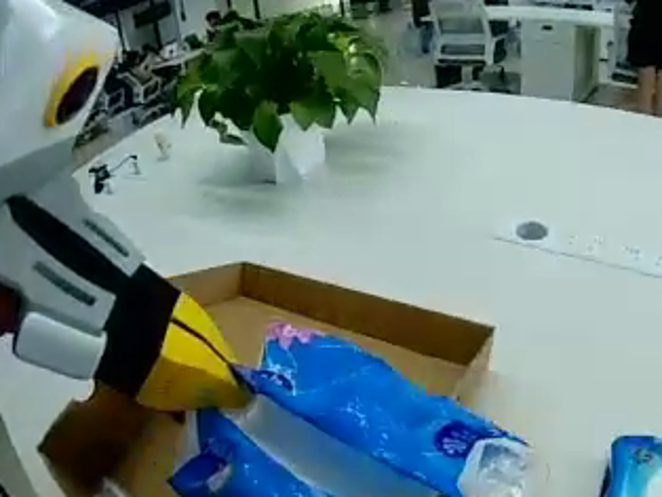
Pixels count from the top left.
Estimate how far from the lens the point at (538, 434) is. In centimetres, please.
29.3

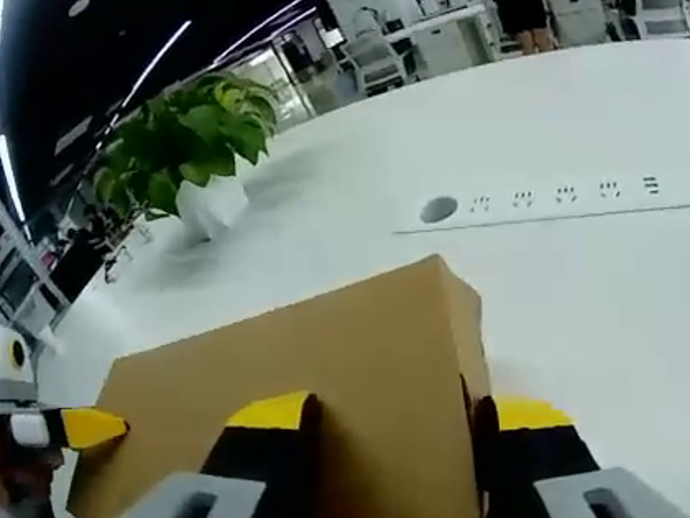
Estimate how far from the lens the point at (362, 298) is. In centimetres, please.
15.4

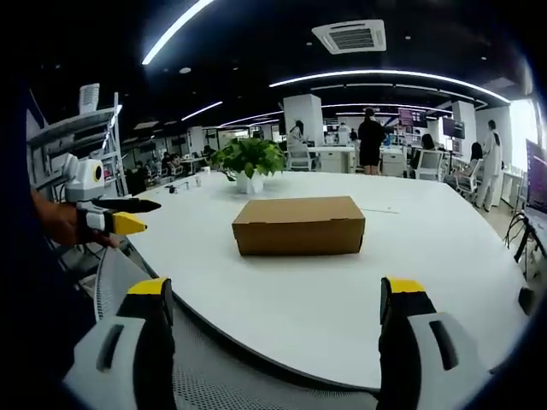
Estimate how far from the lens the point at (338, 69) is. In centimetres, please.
306.6

